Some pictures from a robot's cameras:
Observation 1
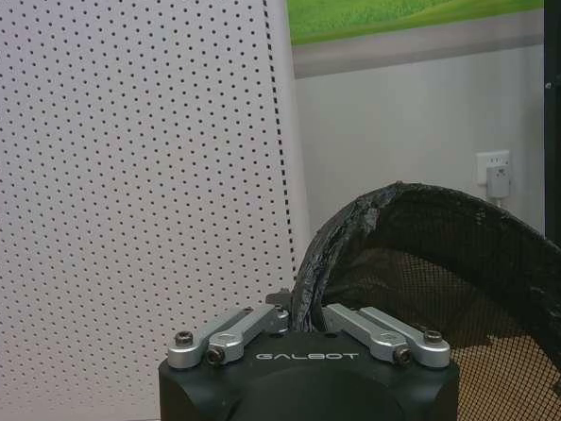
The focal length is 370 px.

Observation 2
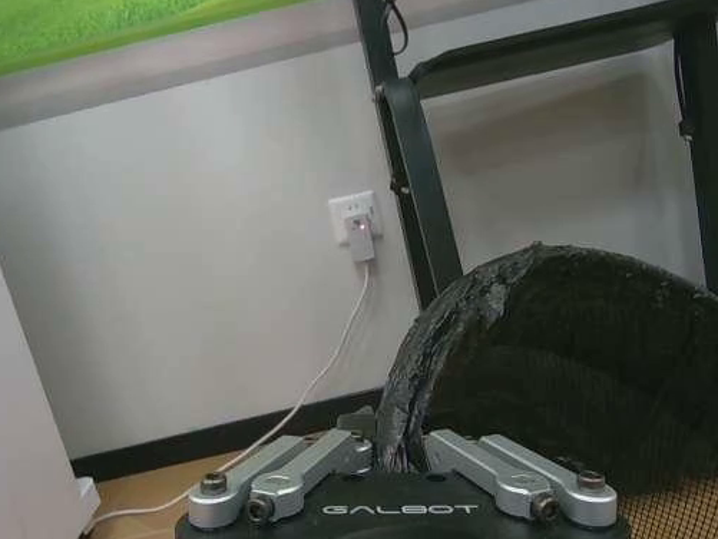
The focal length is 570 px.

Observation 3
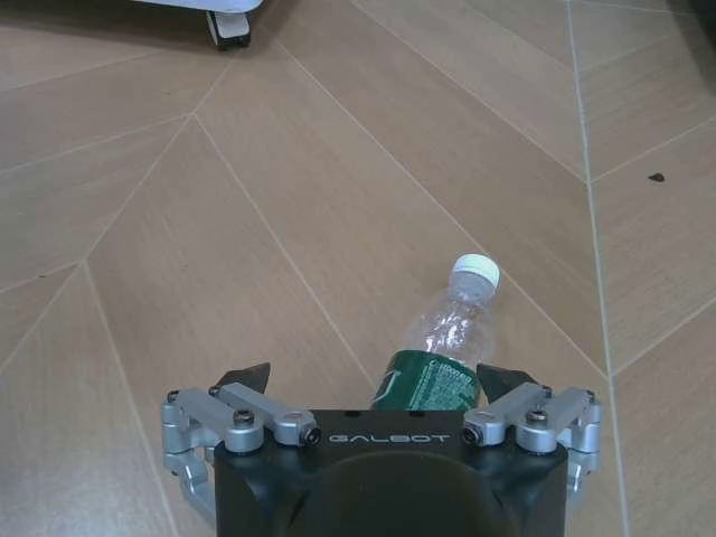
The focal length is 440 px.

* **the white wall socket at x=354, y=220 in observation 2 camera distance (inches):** 39.7
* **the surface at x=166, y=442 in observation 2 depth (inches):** 42.3
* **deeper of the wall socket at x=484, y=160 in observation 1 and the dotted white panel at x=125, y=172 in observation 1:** wall socket
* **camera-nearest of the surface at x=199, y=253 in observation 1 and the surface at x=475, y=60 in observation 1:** surface at x=199, y=253 in observation 1
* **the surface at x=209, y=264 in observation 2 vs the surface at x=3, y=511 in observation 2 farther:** surface at x=209, y=264 in observation 2
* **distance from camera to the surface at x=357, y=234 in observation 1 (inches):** 8.4
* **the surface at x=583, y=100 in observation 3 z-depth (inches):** 19.1
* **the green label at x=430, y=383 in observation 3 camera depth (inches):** 8.9
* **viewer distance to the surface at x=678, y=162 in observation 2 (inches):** 41.7
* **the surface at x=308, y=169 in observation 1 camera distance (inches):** 40.0
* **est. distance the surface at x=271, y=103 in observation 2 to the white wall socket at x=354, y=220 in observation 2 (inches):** 9.8
